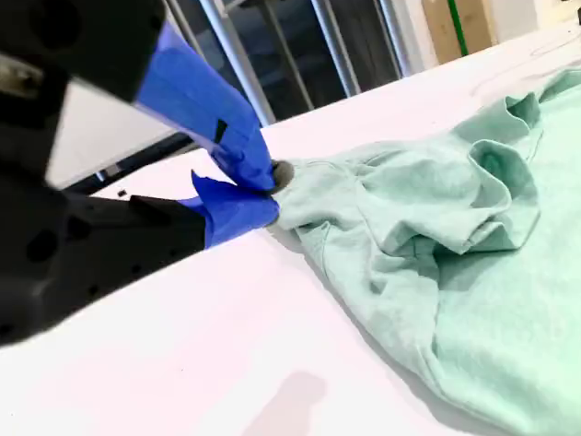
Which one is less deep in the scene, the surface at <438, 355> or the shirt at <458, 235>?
surface at <438, 355>

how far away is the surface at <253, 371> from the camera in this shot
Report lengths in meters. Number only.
0.150

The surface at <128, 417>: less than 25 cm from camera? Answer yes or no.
yes

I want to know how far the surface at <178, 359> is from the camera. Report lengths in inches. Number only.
7.1

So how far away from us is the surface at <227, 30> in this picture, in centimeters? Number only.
204.4

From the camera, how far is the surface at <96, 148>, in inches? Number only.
36.1

